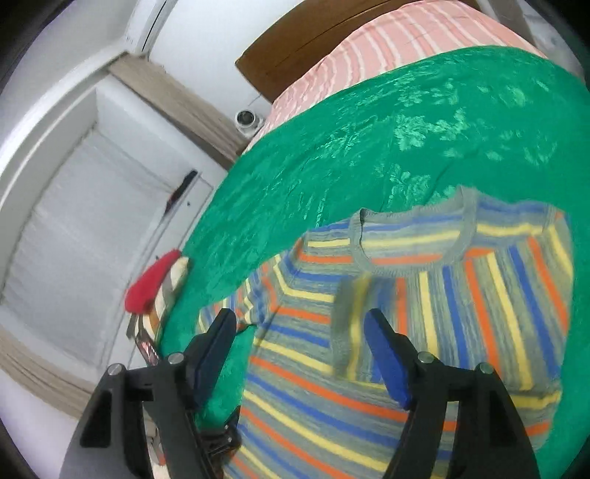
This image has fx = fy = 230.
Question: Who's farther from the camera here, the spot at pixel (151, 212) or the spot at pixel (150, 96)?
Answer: The spot at pixel (151, 212)

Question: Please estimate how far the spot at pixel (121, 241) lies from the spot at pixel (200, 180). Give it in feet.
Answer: 3.5 ft

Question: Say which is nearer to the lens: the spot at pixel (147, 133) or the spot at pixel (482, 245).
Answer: The spot at pixel (482, 245)

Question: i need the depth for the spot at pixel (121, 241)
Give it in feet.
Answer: 5.9 ft

